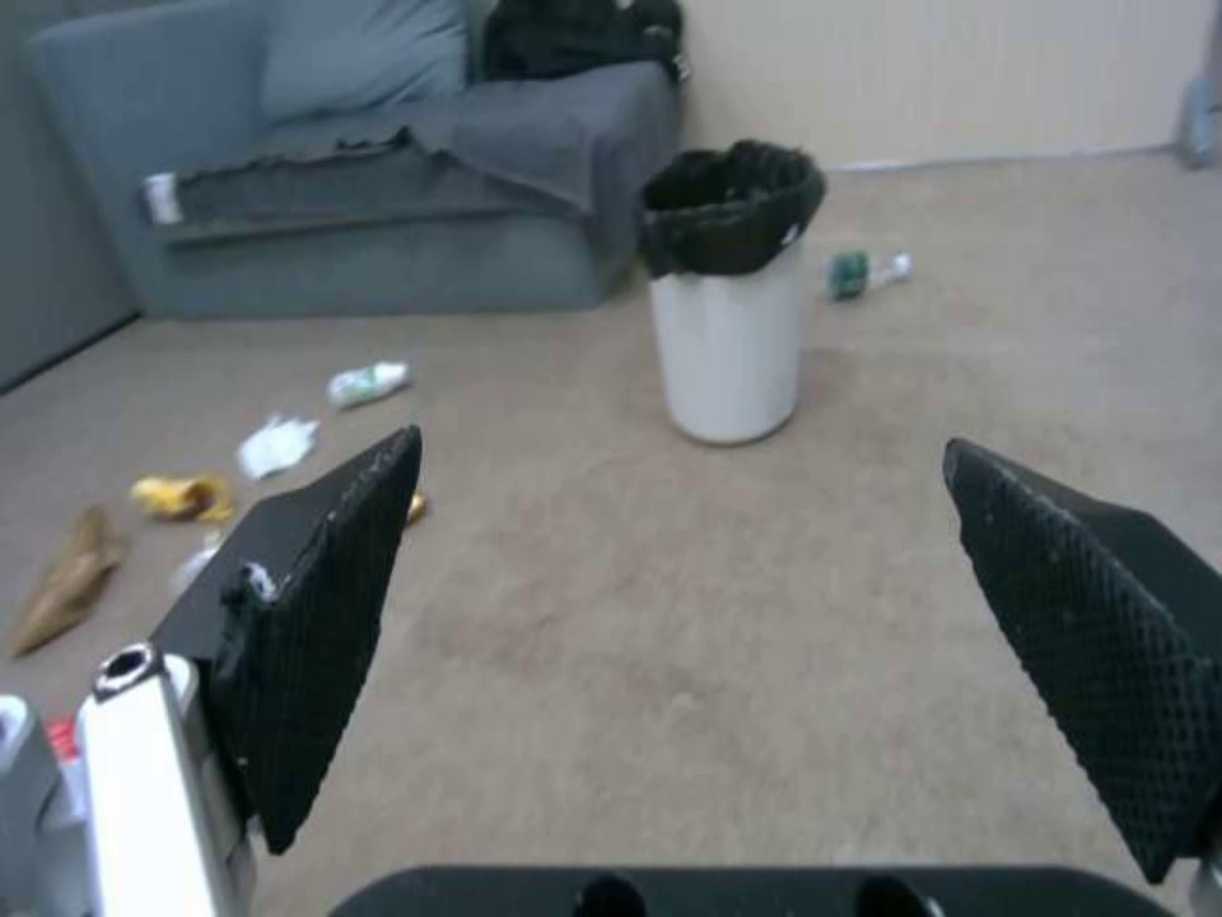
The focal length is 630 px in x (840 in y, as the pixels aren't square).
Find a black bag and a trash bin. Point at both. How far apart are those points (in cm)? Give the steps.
Black bag: at (536, 40), depth: about 164.0 cm
Trash bin: at (723, 214), depth: about 74.8 cm
Difference in the image plane: about 70.1 cm
Depth difference = 164.0 - 74.8 = 89.2 cm
Distance = sqrt(difference in the image plane^2 + depth difference^2) = sqrt(70.1^2 + 89.2^2) = 113.4 cm
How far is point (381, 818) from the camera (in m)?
0.575
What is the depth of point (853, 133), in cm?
168.9
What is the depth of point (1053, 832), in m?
0.479
